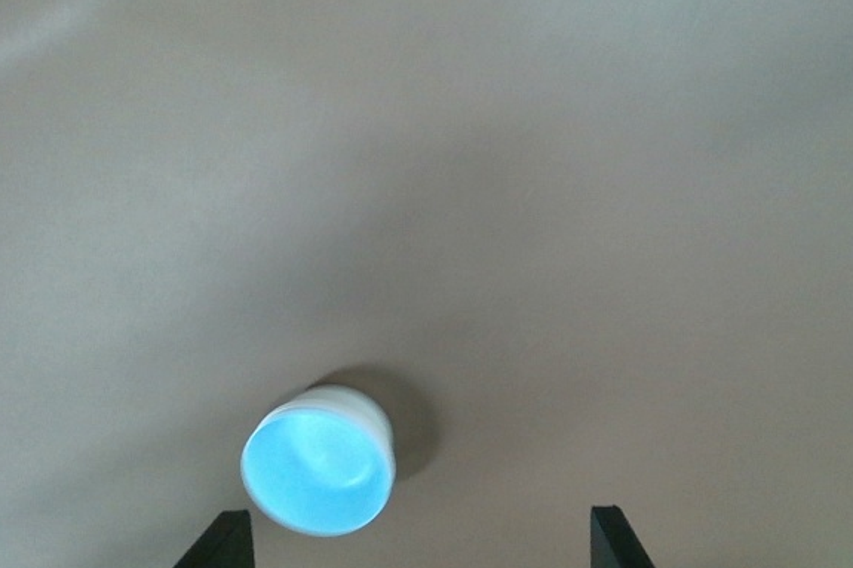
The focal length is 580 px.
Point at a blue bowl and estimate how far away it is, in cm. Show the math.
Position in the image: (319, 469)
Endpoints: (269, 517), (381, 406)
Size in pixels = √((381 - 269)² + (517 - 406)²) = 158 px
True size ≈ 12.2 cm
Distance from the camera = focal length × true size / size in pixels = 580 × 12.2 / 158 = 44.8 cm
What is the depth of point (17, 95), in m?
0.421
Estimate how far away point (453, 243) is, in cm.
43.1
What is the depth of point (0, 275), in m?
0.482
